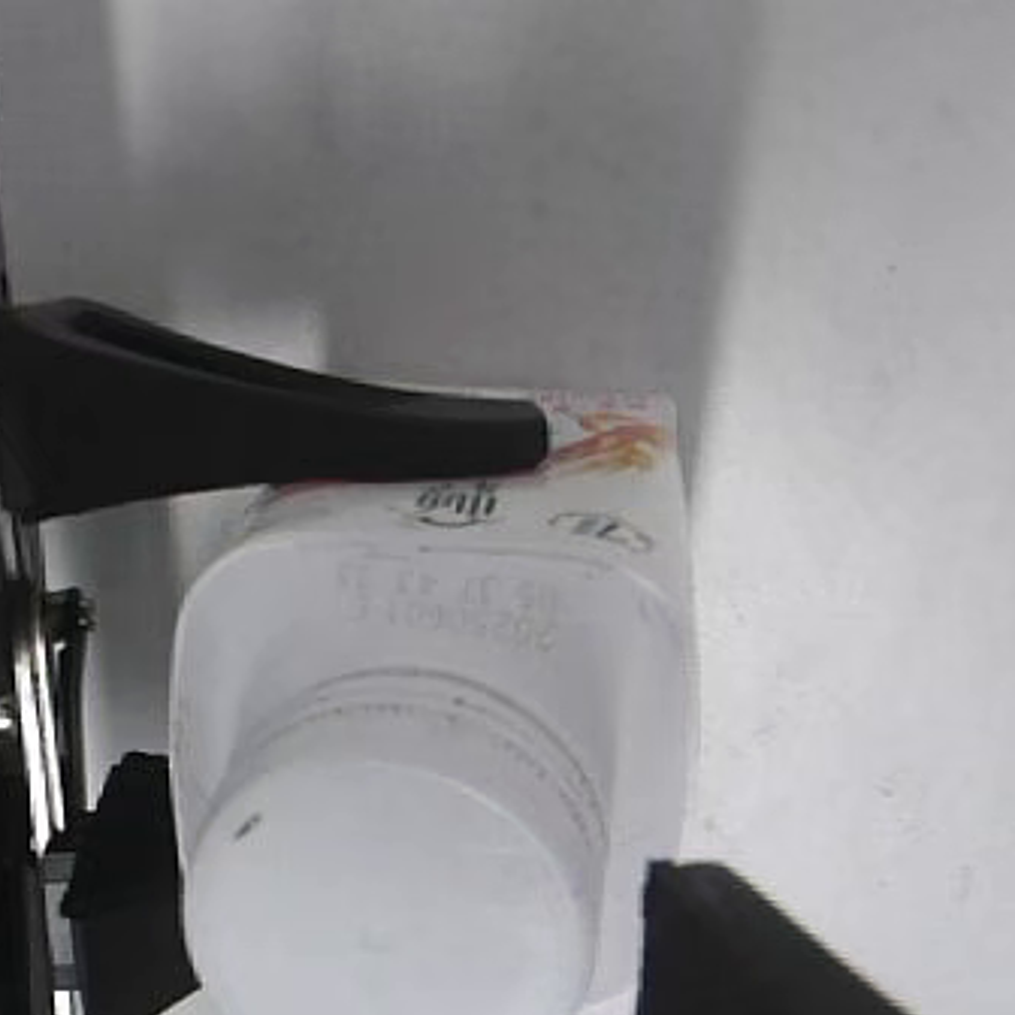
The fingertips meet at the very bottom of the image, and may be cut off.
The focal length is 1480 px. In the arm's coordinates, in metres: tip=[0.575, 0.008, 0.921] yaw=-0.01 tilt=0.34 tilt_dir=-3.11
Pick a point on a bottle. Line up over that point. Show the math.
Bottle: pixel (430, 678)
Where the gripper would land: (332, 895)
Error right in the image ~ 0.004 m
Error up in the image ~ 0.014 m
Image right, in the arm's axes = (cos(yaw), sin(yaw)) = (cos(-0.01), sin(-0.01)) = (1.000, -0.010)
Image up, in the arm's axes = (-sin(yaw), cos(yaw)) = (0.010, 1.000)
Move = error right * image right + error up * image up = 0.004 * (1.000, -0.010) + 0.014 * (0.010, 1.000) = (0.004, 0.014) m
Target = tip + move = (0.575, 0.008) + (0.004, 0.014) = (0.579, 0.022) m
Length of the move = sqrt(0.004**2 + 0.014**2) = 0.015 m
Lined up before the move (within 0.02 m)? 0.015 < 0.02, so yes
